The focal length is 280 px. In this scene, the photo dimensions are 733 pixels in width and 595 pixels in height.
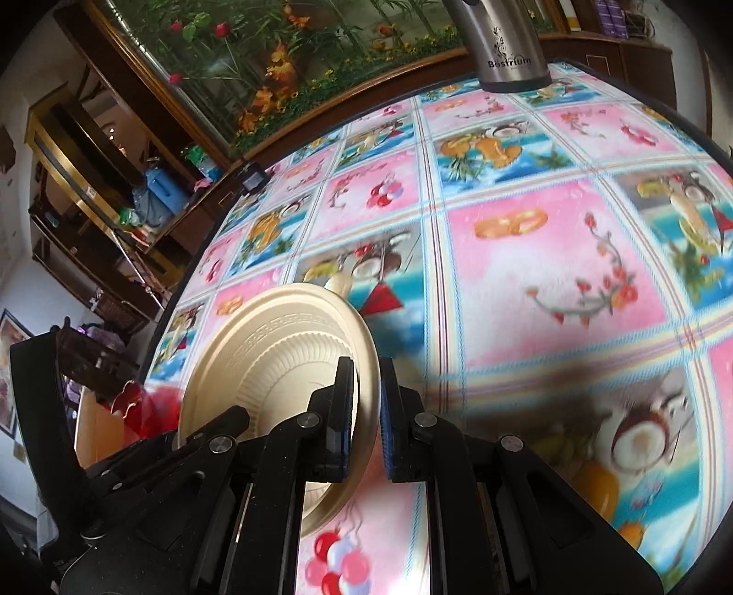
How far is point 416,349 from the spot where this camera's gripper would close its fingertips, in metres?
0.038

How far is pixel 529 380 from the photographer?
111 millimetres

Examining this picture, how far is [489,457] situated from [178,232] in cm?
183.6

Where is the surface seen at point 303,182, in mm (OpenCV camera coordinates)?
(-93, -182, 405)

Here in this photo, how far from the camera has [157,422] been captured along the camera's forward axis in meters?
0.206

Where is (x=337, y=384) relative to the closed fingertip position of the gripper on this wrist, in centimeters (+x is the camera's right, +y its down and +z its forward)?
(-1.0, -0.6, -3.1)

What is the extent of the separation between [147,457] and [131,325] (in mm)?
4157

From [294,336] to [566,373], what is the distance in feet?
0.512

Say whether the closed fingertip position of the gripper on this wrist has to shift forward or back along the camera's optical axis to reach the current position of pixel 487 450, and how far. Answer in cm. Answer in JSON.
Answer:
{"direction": "back", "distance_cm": 6.0}

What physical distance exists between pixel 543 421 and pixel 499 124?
298 mm

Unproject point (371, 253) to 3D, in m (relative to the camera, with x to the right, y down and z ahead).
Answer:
(0.007, -0.036, 0.218)

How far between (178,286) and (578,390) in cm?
58.9

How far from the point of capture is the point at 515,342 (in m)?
0.125

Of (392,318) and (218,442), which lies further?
(392,318)

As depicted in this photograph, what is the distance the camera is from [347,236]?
0.249m

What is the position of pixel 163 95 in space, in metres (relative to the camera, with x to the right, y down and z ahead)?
(-0.997, -1.020, 0.857)

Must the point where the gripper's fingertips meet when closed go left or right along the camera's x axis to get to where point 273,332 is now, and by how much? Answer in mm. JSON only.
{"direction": "left", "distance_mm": 59}

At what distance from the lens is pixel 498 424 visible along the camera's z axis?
0.353ft

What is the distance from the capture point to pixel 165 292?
1975mm

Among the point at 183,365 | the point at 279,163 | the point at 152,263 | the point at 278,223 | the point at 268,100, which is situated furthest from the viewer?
the point at 152,263

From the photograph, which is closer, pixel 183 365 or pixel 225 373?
pixel 225 373

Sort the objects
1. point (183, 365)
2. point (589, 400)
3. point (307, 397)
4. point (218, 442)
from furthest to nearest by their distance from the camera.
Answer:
1. point (183, 365)
2. point (307, 397)
3. point (589, 400)
4. point (218, 442)

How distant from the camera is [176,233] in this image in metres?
1.427

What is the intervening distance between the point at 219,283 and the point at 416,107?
41.2 cm

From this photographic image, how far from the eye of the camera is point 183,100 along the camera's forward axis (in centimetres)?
94.4

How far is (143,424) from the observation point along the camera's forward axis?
183 millimetres
